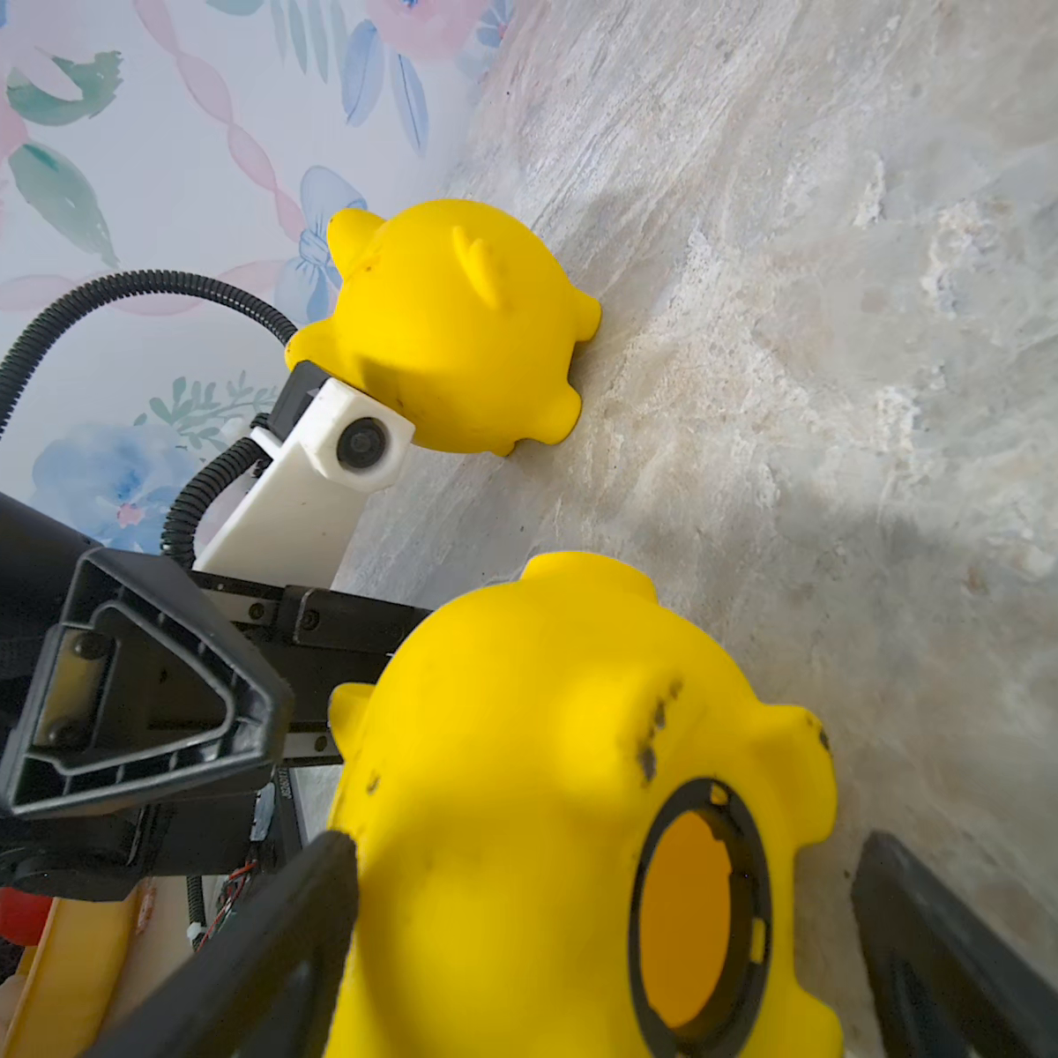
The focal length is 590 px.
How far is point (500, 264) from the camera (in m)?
0.23
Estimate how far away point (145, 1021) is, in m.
0.06
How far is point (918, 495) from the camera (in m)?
0.15
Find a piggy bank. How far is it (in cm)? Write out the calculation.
Location: (459, 321)
Edge pixels: (341, 287), (568, 365)
Size in the image = sqrt((568 - 341)^2 + (365 - 287)^2) = 240 px
Physical size ≈ 9.4 cm
Distance = focal length * physical size / size in the image = 590 * 9.4 / 240 = 23.1 cm
